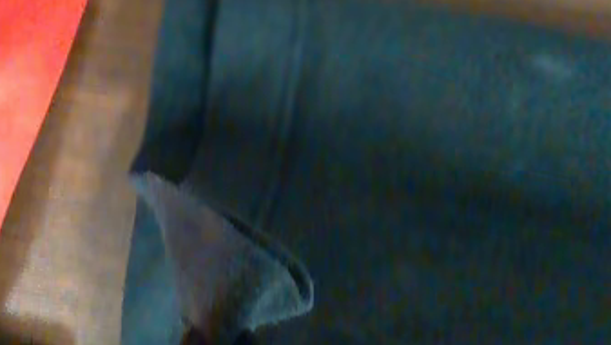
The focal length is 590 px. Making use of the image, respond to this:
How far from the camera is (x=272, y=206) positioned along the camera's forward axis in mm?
182

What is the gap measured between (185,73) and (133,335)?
0.083m

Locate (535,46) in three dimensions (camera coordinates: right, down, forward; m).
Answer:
(0.066, -0.037, 0.179)

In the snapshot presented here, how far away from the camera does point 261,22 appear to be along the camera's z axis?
0.172 m

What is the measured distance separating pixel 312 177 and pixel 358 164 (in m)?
0.014

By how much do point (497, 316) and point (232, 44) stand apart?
112 millimetres

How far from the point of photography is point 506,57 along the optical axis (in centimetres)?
17.9

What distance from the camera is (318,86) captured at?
0.582 ft

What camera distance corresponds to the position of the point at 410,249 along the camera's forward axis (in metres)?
0.185

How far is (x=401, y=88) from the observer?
0.179 meters

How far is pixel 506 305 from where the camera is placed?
18.5 centimetres

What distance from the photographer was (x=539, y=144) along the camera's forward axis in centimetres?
18.3

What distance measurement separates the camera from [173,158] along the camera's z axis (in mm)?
177

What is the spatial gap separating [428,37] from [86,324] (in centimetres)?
14.0

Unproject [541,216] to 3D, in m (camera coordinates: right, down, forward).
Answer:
(0.069, 0.013, 0.186)

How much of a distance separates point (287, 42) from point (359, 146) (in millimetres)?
38

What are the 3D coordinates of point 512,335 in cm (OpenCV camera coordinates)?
(6.0, 4.8, 18.5)

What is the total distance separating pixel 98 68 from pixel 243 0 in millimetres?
49
